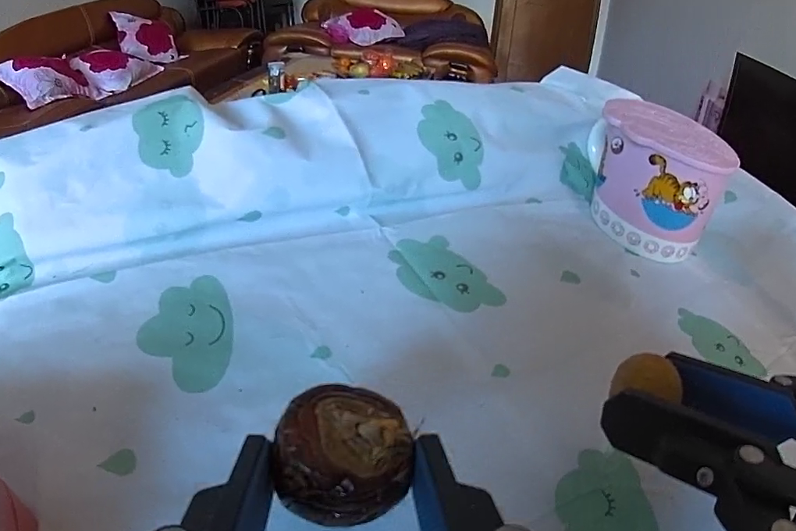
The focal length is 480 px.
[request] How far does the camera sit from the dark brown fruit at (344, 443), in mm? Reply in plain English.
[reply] Seen from the camera, the dark brown fruit at (344, 443) lies at a depth of 108 millimeters.
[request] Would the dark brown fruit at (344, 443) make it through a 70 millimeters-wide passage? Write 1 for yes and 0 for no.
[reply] 1
